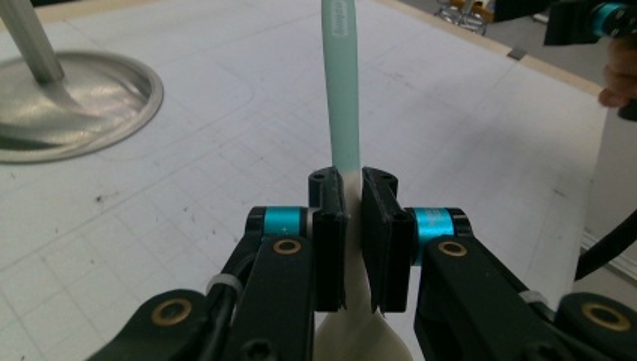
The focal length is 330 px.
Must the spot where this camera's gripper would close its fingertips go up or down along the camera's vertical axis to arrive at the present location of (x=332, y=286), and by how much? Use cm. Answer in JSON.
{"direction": "down", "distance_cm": 1.9}

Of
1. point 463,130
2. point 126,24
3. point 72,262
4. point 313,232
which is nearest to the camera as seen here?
point 313,232

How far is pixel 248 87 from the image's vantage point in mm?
303

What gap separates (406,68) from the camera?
1.240 feet

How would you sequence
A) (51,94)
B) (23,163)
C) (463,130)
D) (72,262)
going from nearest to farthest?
1. (72,262)
2. (23,163)
3. (51,94)
4. (463,130)

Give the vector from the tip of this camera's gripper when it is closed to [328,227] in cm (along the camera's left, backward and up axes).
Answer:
(0.8, 3.5, -0.5)

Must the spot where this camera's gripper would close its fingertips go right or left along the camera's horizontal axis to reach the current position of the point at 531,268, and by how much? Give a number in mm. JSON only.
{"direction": "right", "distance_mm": 131}

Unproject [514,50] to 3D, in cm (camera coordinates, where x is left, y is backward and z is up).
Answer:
(-32.1, -52.4, 20.9)

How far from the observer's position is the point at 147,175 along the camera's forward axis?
8.52 inches

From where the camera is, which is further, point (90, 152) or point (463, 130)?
point (463, 130)

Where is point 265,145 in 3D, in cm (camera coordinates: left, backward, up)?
(4.0, -25.3, 2.7)

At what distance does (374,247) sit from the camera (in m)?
0.083

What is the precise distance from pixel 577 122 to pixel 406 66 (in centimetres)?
19.8

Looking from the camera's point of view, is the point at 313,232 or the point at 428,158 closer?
the point at 313,232

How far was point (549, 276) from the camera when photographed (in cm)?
21.2

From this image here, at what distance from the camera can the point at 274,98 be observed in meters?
0.298

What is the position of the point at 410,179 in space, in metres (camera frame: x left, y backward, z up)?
(-0.073, -0.252, 0.000)

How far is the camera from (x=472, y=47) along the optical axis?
455 mm

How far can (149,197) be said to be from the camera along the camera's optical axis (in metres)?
0.204

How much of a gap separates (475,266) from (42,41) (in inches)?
11.54

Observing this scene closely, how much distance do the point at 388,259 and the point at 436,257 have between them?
14 millimetres

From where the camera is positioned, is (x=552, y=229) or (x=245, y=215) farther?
(x=552, y=229)

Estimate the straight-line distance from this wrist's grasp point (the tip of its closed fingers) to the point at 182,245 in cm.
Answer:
11.9

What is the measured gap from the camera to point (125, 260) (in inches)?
6.89

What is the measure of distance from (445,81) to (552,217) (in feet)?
0.624

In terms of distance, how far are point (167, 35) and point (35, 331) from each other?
0.302m

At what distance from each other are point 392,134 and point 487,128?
0.107 m
